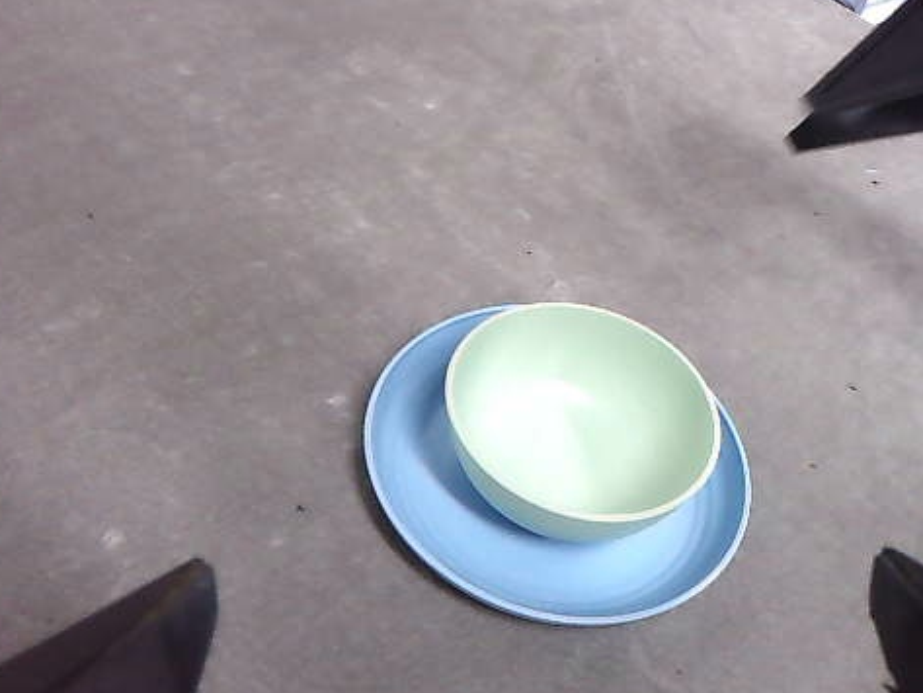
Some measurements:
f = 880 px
Prompt: how far sideways is the bowl at pixel column 582, row 412 from the tool tip
(in centimetres) Just the number. Use signs: + is right.
Response: 1.8

Prompt: How far is the plate at pixel column 496, row 570 in front of your fingers, counting only the gripper's forward direction (centimetres)? Just the number.
Response: 24.9

Prompt: Quick check: fingertips to the bowl at pixel column 582, row 412, along the approach axis, how far (centimetres)? Just the number.
Response: 34.4

Prompt: side-to-side offset of the plate at pixel column 496, row 570 from fingertips
(in centimetres) Just the number. Count right as positive.
Response: -2.5

